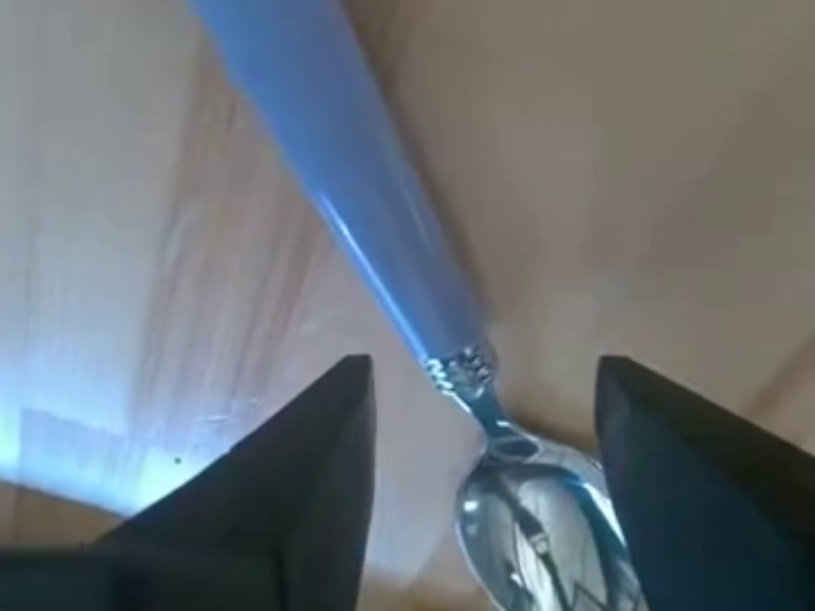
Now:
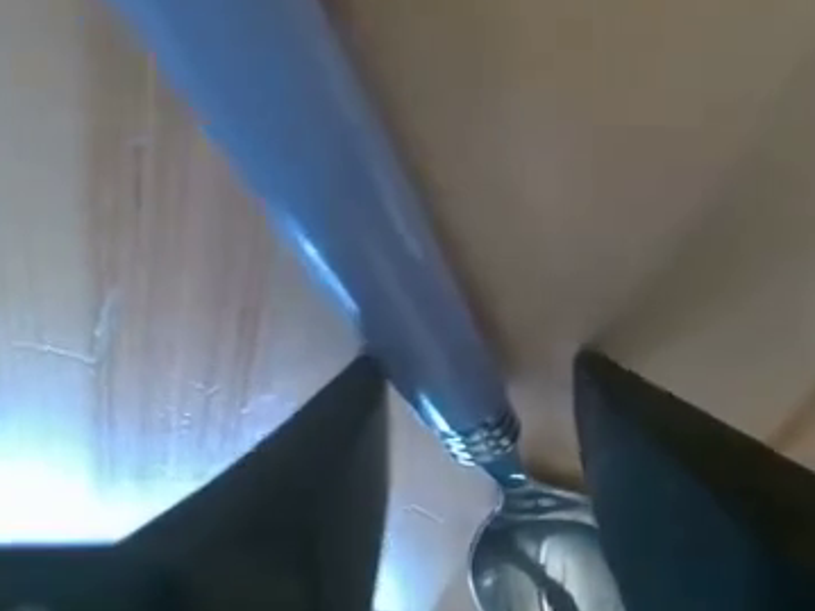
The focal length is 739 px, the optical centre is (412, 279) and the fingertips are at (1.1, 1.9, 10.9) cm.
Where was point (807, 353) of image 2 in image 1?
[780, 324]
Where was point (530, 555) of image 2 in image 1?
[511, 495]
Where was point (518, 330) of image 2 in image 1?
[502, 280]
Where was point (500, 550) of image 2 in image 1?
[483, 488]
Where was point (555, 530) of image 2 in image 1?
[537, 474]
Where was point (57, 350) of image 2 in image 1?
[129, 259]
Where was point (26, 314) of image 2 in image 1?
[108, 227]
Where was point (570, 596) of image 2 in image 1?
[547, 535]
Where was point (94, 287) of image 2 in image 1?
[171, 209]
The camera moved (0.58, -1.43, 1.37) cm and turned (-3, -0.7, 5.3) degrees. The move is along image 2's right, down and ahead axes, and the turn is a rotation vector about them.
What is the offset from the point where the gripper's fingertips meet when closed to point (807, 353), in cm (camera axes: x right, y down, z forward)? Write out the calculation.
In image 1: (780, 324)
Lens distortion: small
Without the rotation = (780, 324) rotated by (3, 0.7, -5.3) degrees = (792, 251)
Disparity in y = 251 - 353 = -102 px
Pixels from centre = 251 - 279 = -28 px
Depth = (focal length · move down - pixels from centre · move ahead) / disparity = (739 · (-1.43) - (-28) · 1.37) / (-102) = (-1056.77 - (-38.36)) / (-102) = -1018.41 / (-102) = 10.0 cm
Right of the camera = (x - centre x) · depth / focal length = (807 - 412) · 10.0 / 739 = 5.3 cm
Down from the camera = (y - centre y) · depth / focal length = (353 - 279) · 10.0 / 739 = 1.0 cm
Offset = (right, down, depth) - fingertips = (5.3, 1.0, 10.0) - (1.1, 1.9, 10.9) = (4.2, -0.9, -0.9) cm
Between the fingers? maybe
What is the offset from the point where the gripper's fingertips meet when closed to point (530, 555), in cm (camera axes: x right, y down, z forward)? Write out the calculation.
In image 1: (511, 495)
Lens distortion: small
Without the rotation = (511, 495) rotated by (3, 0.7, -5.3) degrees = (536, 444)
Disparity in y = 444 - 555 = -111 px
Pixels from centre = 444 - 279 = 165 px
Depth = (focal length · move down - pixels from centre · move ahead) / disparity = (739 · (-1.43) - 165 · 1.37) / (-111) = (-1056.77 - 226.05) / (-111) = -1282.82 / (-111) = 11.6 cm
Right of the camera = (x - centre x) · depth / focal length = (530 - 412) · 11.6 / 739 = 1.9 cm
Down from the camera = (y - centre y) · depth / focal length = (555 - 279) · 11.6 / 739 = 4.3 cm
Offset = (right, down, depth) - fingertips = (1.9, 4.3, 11.6) - (1.1, 1.9, 10.9) = (0.8, 2.4, 0.7) cm
Between the fingers? no
